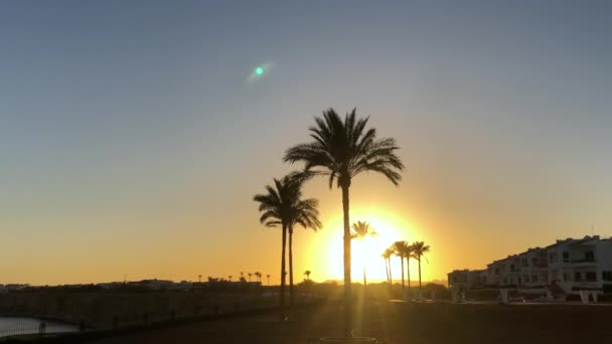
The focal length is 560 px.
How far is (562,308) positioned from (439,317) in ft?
34.7

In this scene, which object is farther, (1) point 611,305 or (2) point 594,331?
(1) point 611,305

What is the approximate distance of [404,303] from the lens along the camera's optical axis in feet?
256

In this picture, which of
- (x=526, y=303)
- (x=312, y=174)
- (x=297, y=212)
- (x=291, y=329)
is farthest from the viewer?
(x=526, y=303)

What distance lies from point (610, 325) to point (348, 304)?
1903cm

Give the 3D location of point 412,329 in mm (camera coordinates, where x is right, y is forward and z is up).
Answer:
(6634, 35188, -9841)

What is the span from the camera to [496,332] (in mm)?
31719

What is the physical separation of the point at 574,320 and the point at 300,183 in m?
22.7

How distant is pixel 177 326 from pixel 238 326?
15.0 feet

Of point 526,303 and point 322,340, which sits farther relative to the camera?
point 526,303

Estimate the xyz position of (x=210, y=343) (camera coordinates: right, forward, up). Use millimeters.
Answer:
(-4768, 28234, -8603)

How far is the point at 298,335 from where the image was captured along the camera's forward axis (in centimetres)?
3197

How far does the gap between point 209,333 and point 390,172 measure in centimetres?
1600

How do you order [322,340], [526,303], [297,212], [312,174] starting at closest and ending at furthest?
[322,340], [312,174], [297,212], [526,303]

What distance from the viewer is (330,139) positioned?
1018 inches

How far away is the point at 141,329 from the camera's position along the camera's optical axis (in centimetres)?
3706

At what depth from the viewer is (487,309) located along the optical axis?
52.2m

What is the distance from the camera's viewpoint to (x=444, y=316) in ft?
157

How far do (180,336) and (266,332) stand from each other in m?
5.23

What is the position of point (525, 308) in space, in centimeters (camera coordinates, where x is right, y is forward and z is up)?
(1960, 5019, -1215)

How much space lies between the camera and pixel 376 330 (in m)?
34.3

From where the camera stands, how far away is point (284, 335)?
106ft

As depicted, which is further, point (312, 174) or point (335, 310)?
point (335, 310)
